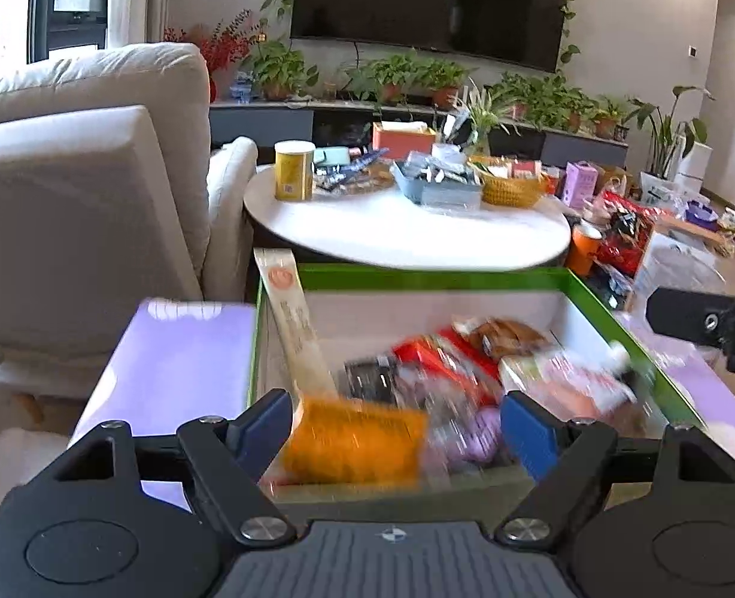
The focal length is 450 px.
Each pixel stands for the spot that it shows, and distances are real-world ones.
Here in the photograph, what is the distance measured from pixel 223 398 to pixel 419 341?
156mm

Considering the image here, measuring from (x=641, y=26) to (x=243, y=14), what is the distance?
2.528 m

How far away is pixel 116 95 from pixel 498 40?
2.410 metres

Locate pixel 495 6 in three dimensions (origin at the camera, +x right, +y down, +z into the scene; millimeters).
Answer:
(709, -1665, 2090)

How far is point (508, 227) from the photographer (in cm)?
90.9

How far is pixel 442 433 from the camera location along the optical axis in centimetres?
26.5

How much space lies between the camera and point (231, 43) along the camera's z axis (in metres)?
2.025

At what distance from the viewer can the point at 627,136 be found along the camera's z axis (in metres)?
2.527

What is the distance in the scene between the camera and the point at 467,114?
1204 millimetres

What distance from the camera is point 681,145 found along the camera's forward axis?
237.4 centimetres

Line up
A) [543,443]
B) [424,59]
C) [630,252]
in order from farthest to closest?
[424,59]
[630,252]
[543,443]

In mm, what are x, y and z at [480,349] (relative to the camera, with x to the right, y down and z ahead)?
(86, 39, 334)

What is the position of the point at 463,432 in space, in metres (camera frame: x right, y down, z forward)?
(0.058, 0.082, 0.264)

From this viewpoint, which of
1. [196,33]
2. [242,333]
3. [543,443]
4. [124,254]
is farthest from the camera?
[196,33]

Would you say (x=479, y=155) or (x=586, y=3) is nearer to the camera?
(x=479, y=155)

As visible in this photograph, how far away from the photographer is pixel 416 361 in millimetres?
336

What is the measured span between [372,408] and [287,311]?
11.4 centimetres

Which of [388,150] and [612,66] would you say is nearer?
[388,150]

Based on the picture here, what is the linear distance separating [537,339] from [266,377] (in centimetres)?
19.8

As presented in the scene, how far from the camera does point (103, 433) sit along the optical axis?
83 mm

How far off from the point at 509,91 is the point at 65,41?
2.351 meters

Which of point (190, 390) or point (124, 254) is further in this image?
point (124, 254)

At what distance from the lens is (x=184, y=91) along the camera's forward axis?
1.580 ft
